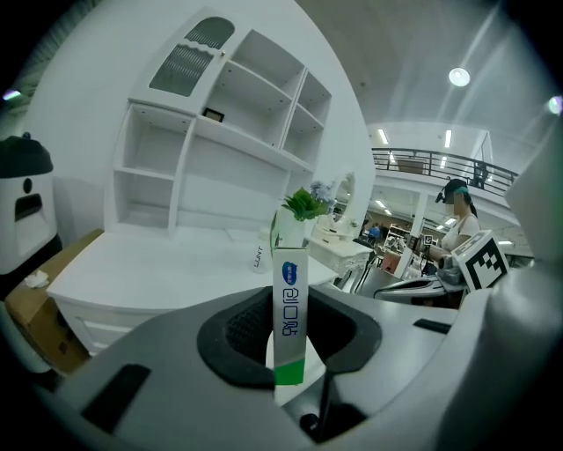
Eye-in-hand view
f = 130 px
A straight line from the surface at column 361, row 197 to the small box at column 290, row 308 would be 7.7 ft long.
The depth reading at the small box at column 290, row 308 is 0.3 ft.
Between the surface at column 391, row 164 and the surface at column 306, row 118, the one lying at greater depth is the surface at column 391, row 164.
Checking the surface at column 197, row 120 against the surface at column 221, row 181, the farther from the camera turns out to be the surface at column 221, row 181.
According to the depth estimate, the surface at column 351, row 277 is 6.3 ft from the camera.
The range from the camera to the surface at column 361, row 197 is 6.5 ft.
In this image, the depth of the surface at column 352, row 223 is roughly 6.0 ft.
